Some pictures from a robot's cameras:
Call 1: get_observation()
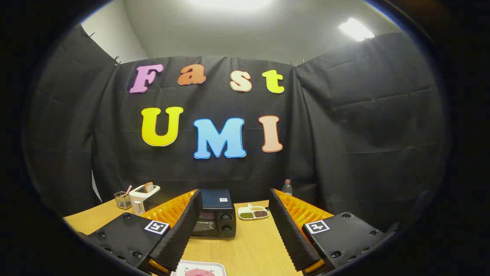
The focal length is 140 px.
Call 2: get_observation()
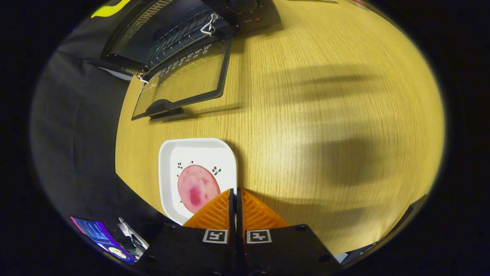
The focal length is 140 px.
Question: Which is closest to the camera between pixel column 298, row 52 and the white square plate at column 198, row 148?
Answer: pixel column 298, row 52

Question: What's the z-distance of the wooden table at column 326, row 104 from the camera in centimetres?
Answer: 11.8

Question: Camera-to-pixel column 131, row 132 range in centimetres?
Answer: 35.1

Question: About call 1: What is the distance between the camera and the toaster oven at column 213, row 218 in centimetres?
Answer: 40.2

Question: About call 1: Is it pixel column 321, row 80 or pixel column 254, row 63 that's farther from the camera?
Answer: pixel column 254, row 63

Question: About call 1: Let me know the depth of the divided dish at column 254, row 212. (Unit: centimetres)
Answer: 67.0

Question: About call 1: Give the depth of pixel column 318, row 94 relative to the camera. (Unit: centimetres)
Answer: 92.7

